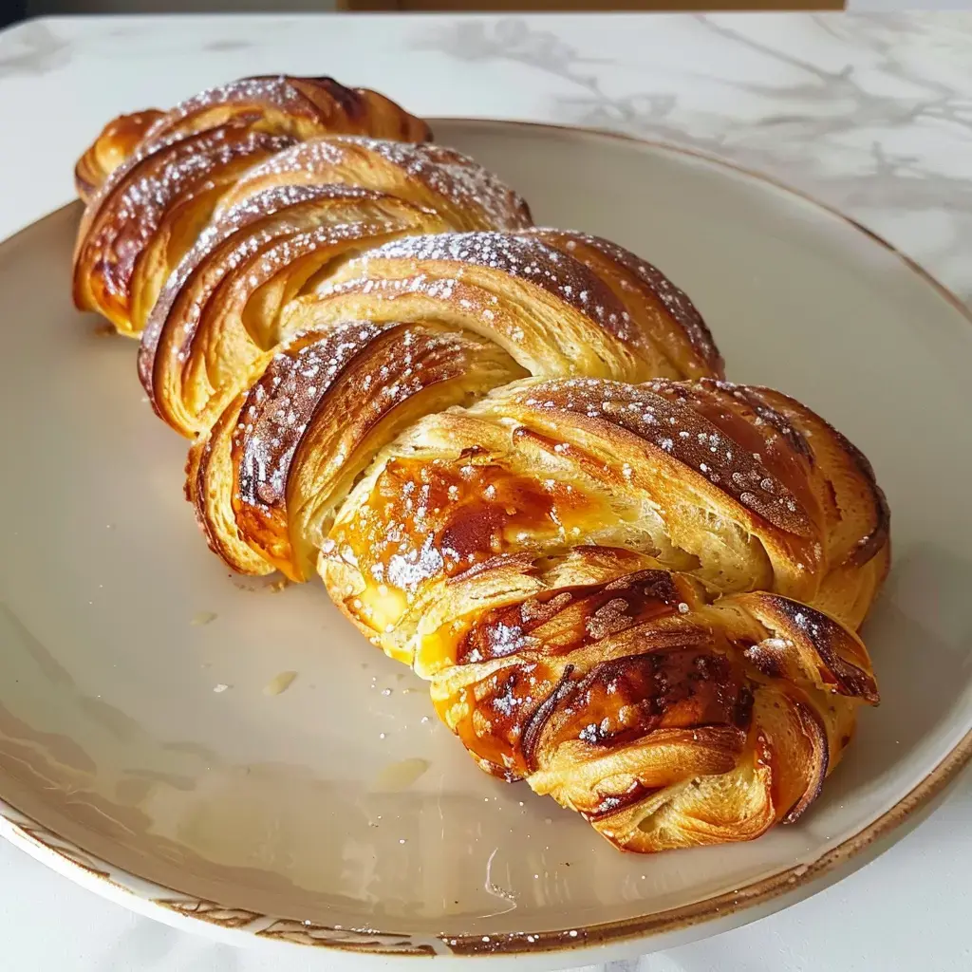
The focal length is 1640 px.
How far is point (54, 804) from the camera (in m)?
0.320
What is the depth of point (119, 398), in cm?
42.3
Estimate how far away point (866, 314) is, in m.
0.440
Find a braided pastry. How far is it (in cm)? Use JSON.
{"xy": [495, 457], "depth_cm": 33.7}
